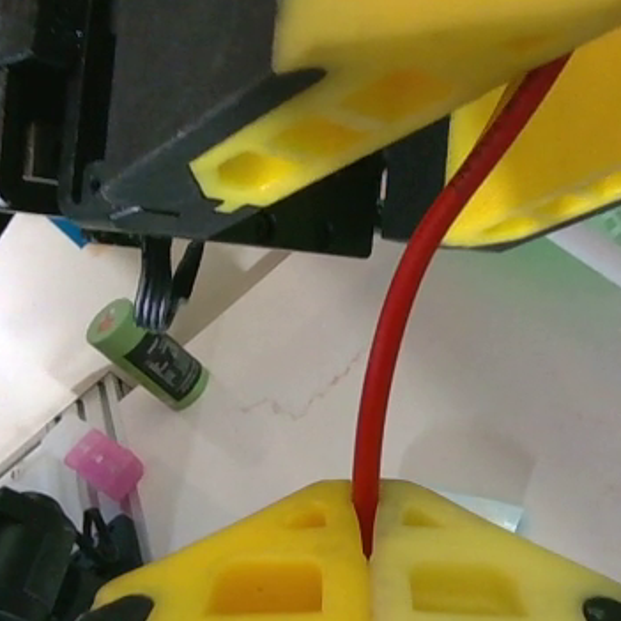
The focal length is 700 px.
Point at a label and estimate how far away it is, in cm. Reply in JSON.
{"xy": [160, 358], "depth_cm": 60.7}
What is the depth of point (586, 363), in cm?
44.0
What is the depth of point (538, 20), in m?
0.07
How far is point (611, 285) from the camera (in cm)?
47.1
